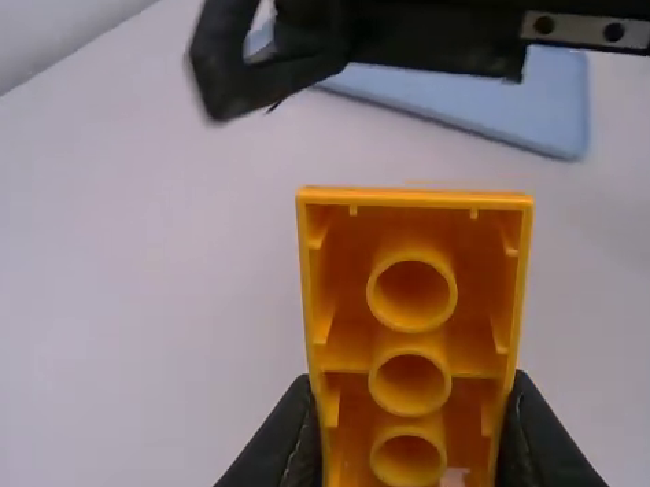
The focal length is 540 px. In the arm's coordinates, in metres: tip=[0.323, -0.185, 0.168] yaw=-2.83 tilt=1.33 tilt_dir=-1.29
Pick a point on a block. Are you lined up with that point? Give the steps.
Block: at (413, 349)
Going straight down, the gripper lands at: (397, 405)
Gap right in the picture ~ 0.000 m
Gap up in the picture ~ -0.002 m
Picture right, in the arm's axes = (cos(yaw), sin(yaw)) = (cos(-2.83), sin(-2.83)) = (-0.952, -0.307)
Picture up, in the arm's axes = (-sin(yaw), cos(yaw)) = (0.307, -0.952)
Move = gap right * picture right + gap up * picture up = 0.000 * (-0.952, -0.307) + (-0.002) * (0.307, -0.952) = (-0.001, 0.002) m
New position = tip + move = (0.323, -0.185) + (-0.001, 0.002) = (0.322, -0.183) m
Distance to move = sqrt((-0.001)**2 + 0.002**2) = 0.002 m
Lined up (within 0.02 m)? 0.002 < 0.02, so yes
